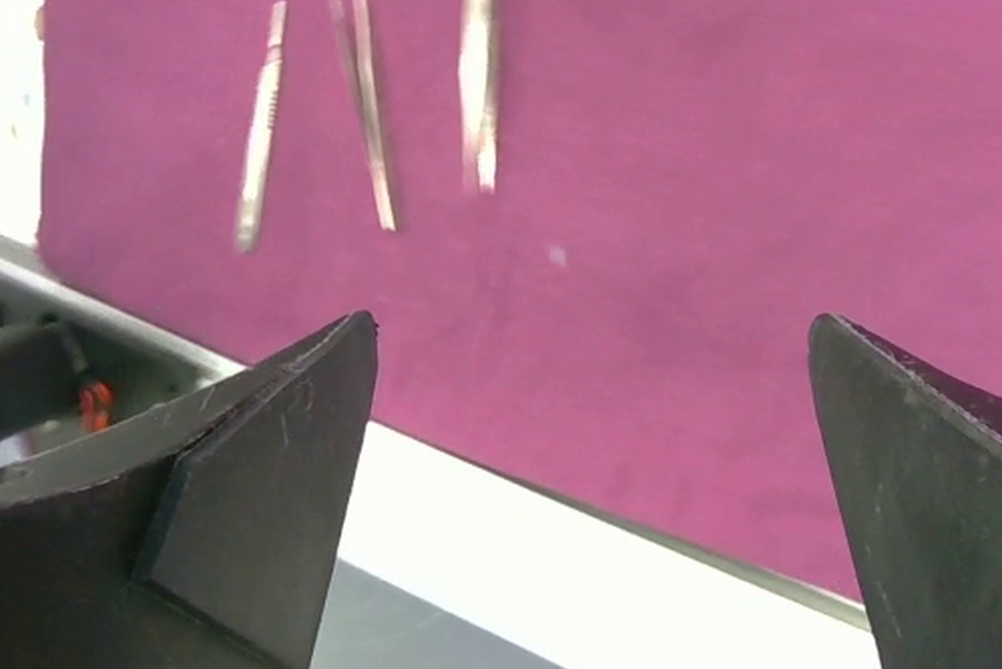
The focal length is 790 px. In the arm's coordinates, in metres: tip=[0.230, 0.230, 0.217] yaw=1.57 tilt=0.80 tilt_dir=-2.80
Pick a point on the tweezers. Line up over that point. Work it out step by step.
Tweezers: pixel (272, 71)
Going straight down, the gripper lands at: (751, 222)
Error right in the image ≈ -0.244 m
Error up in the image ≈ 0.071 m
Image right, in the arm's axes = (cos(yaw), sin(yaw)) = (cos(1.57), sin(1.57)) = (0.001, 1.000)
Image up, in the arm's axes = (-sin(yaw), cos(yaw)) = (-1.000, 0.001)
Move = error right · image right + error up · image up = -0.244 · (0.001, 1.000) + 0.071 · (-1.000, 0.001) = (-0.071, -0.244) m
Goal = tip + move = (0.230, 0.230) + (-0.071, -0.244) = (0.159, -0.014) m
Distance to move = √((-0.071)² + (-0.244)²) = 0.254 m
Already lined up (within 0.02 m)? 0.254 ≥ 0.02, so no
